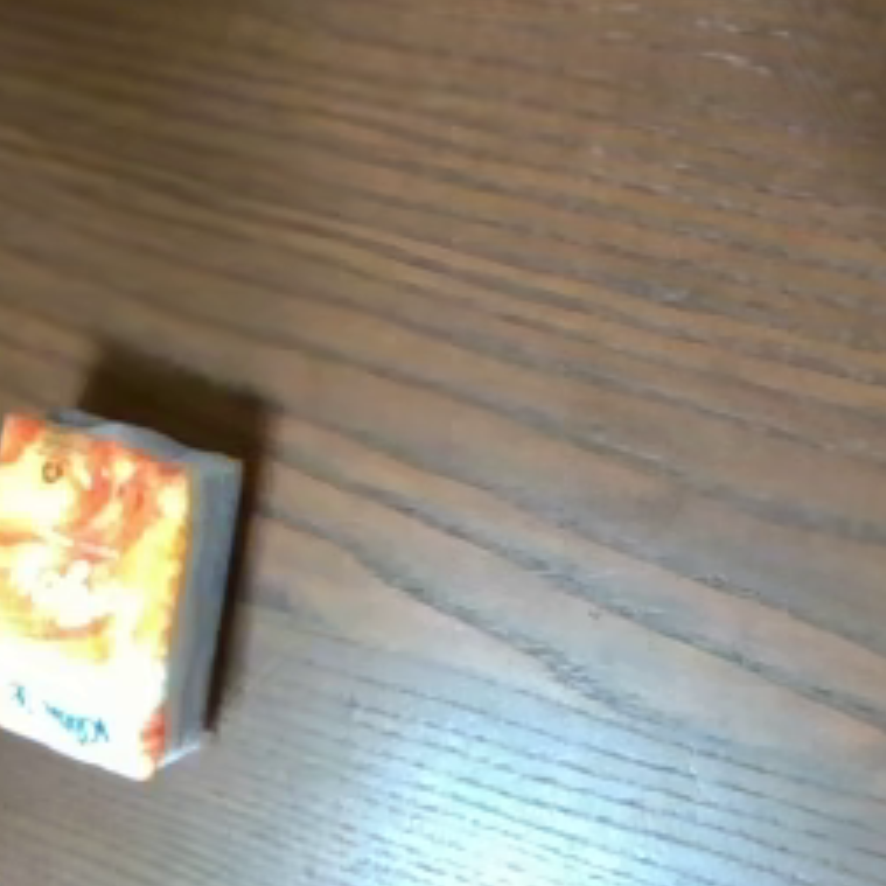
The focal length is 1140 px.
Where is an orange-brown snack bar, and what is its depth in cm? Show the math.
Pixel: (110, 534)
Endpoints: (74, 758), (125, 426)
Size in the image = sqrt((125 - 74)^2 + (758 - 426)^2) = 336 px
Real size ≈ 7.7 cm
Distance = focal length * real size / size in the image = 1140 * 7.7 / 336 = 26.1 cm
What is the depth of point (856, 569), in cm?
23.8
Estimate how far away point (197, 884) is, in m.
0.29
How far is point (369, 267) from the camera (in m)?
0.26
